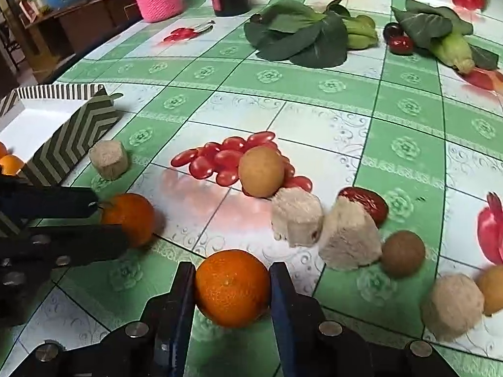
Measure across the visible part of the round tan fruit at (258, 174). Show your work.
Actual size ≈ 2.9 cm
Endpoints: (242, 188), (282, 154)
Size in the image = sqrt((282 - 242)^2 + (188 - 154)^2) = 52 px
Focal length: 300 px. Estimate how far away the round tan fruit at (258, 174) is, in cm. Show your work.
Distance from the camera = focal length * actual size / size in the image = 300 * 2.9 / 52 = 16.7 cm
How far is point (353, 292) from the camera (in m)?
0.13
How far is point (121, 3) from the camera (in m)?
1.18
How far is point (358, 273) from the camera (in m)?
0.14
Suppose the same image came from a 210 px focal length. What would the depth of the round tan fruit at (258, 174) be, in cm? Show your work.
Distance from the camera = focal length * actual size / size in the image = 210 * 2.9 / 52 = 11.7 cm
